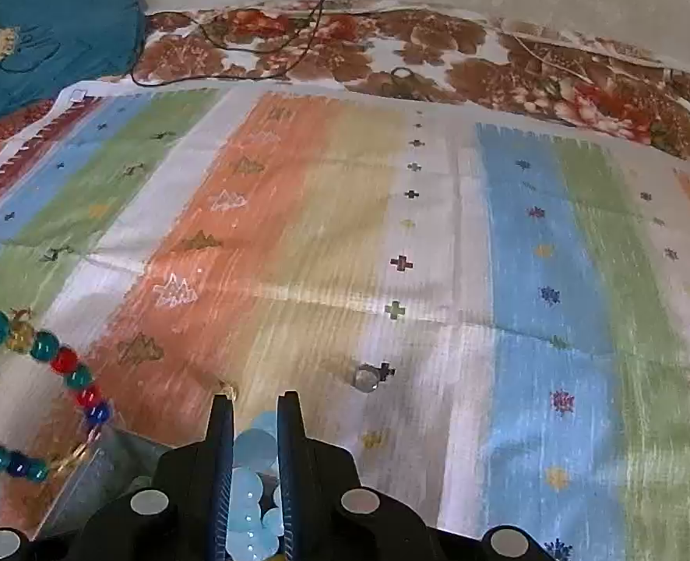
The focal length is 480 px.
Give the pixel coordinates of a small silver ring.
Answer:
(366, 375)

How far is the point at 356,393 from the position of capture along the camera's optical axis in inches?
13.24

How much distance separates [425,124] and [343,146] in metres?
0.14

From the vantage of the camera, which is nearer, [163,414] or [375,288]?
[163,414]

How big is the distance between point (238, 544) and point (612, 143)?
0.76 meters

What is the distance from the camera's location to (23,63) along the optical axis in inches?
28.18

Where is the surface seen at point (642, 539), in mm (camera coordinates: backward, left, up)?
(-252, -218, -173)

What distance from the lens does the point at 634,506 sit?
0.889 ft

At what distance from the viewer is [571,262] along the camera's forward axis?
0.45m

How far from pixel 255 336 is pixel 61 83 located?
2.372 feet

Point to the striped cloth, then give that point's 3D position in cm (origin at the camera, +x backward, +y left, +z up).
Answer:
[419,254], at (-44.3, -6.9, 2.4)

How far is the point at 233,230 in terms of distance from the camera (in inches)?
18.27

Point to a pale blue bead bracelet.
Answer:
[252, 503]

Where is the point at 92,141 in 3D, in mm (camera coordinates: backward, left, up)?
(-607, 360, 208)

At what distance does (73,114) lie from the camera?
0.69 meters

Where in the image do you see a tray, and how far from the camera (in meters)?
(100, 474), 0.234 meters

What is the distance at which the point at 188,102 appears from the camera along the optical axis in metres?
0.68

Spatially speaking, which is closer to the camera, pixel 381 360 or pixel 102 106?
pixel 381 360

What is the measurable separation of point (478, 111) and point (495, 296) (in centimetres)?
39.9

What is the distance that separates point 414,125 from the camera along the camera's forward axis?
2.085ft

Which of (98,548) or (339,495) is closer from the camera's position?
(98,548)
